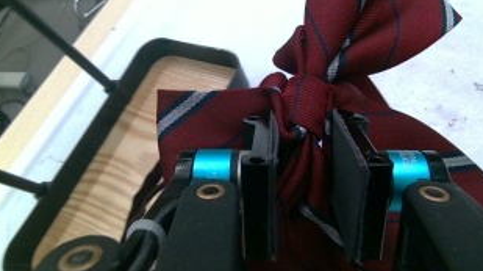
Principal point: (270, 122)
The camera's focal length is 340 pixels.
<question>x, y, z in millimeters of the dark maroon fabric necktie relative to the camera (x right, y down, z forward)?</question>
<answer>(32, -32, 101)</answer>
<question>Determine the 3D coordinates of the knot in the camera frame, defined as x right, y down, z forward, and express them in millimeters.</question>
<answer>(11, -8, 98)</answer>
